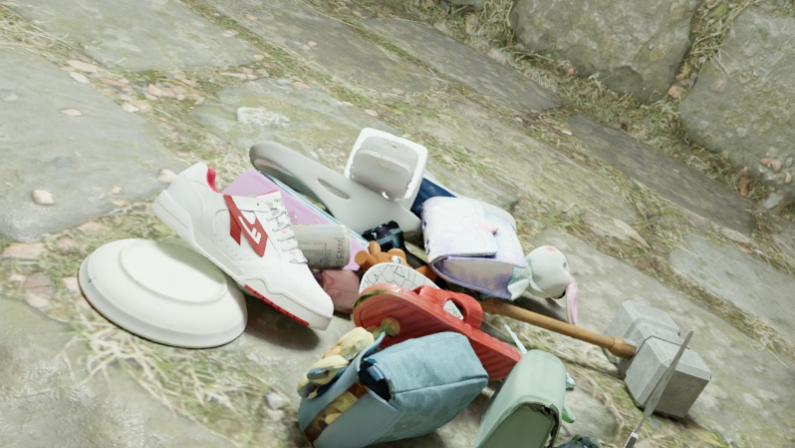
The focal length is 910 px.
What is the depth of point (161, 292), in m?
0.951
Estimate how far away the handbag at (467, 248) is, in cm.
122.4
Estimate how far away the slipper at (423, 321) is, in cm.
100.2
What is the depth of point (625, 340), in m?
1.211
